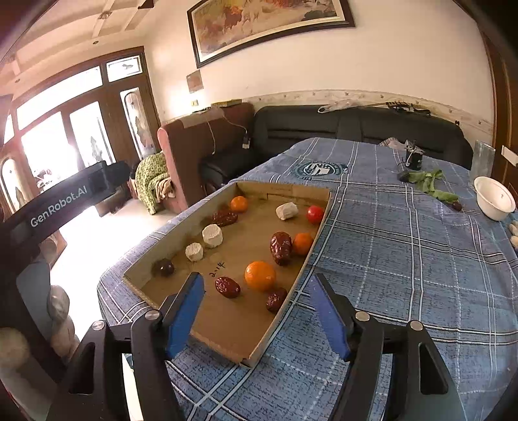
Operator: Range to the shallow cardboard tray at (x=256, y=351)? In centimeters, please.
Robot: It's 14.0 cm away.
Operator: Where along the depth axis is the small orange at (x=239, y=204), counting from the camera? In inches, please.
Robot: 14.4 in.
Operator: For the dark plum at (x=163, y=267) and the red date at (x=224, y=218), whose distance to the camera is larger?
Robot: That's the red date.
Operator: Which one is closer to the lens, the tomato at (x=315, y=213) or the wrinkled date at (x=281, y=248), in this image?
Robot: The wrinkled date, by the look of it.
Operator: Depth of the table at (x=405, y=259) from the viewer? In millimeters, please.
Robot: 222 mm, roughly.
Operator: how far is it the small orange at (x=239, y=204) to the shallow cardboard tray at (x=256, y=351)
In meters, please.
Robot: My estimate is 0.268 m.
